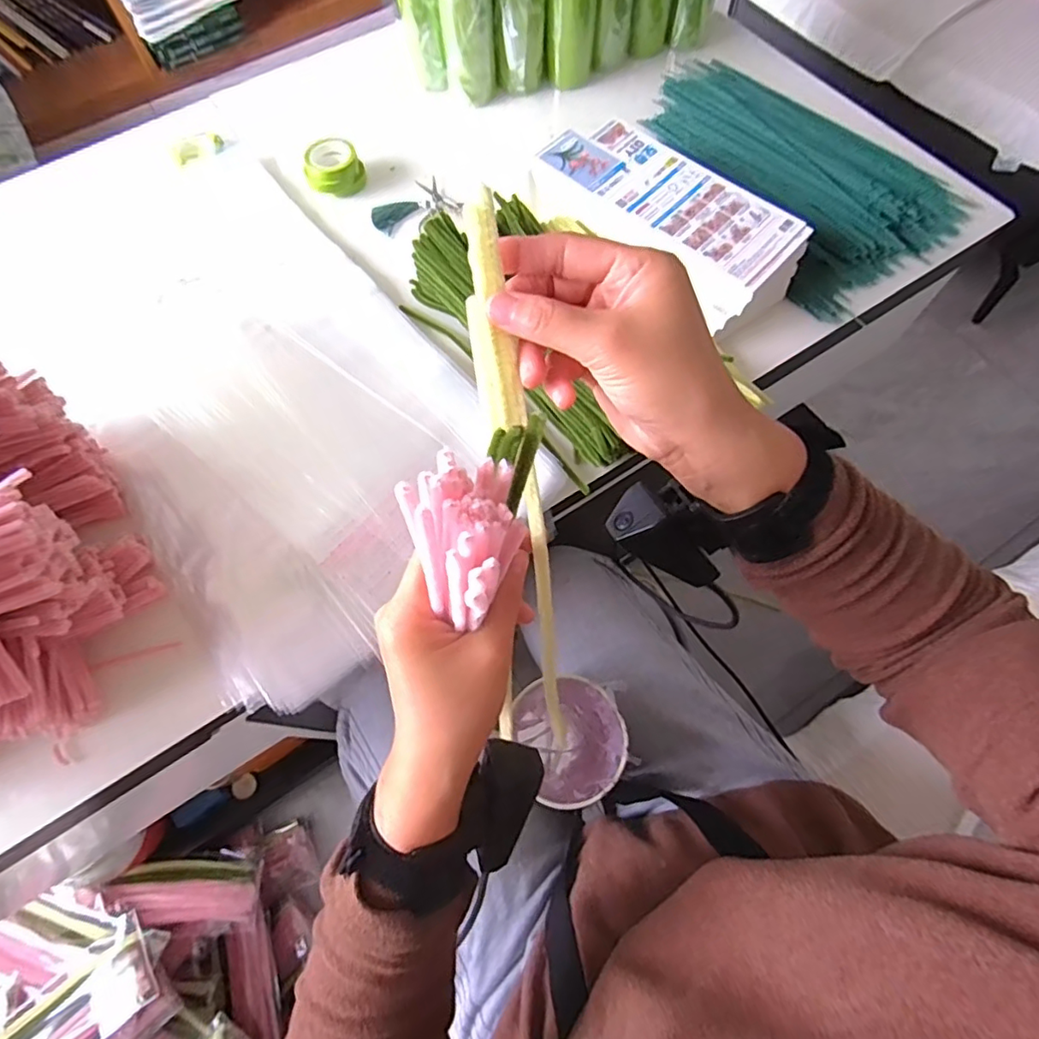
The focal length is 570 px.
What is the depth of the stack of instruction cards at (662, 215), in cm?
60.8
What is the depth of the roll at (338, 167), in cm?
67.6
